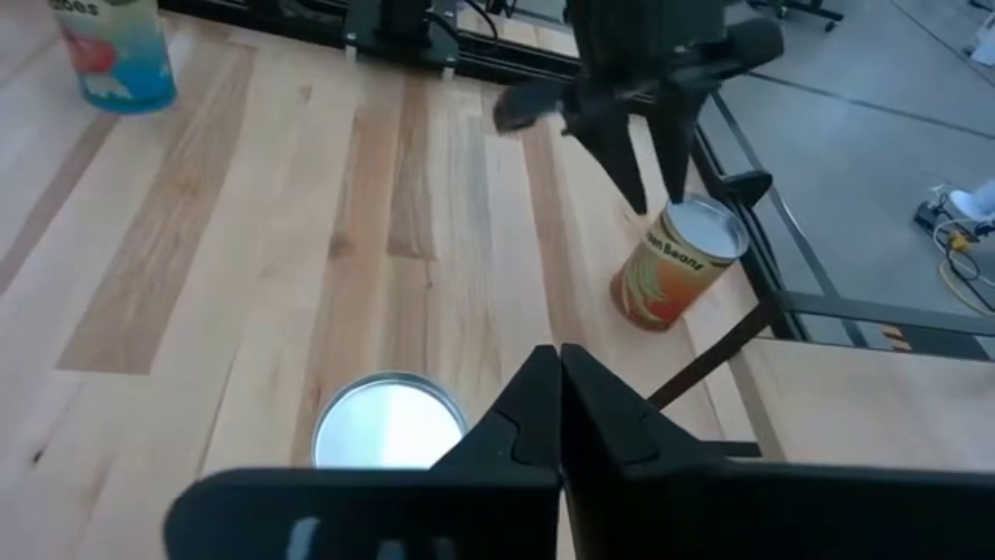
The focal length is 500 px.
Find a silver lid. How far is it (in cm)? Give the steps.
Location: (709, 227)
Edges: (679, 204), (743, 251)
Size in the image = √((743 − 679)² + (251 − 204)²) = 79 px
True size ≈ 5.8 cm
Distance from the camera = focal length × true size / size in the image = 500 × 5.8 / 79 = 36.7 cm
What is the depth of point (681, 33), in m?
0.278
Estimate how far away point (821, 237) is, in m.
2.223
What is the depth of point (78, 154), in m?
0.379
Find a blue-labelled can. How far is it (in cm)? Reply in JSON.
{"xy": [112, 28], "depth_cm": 37.0}
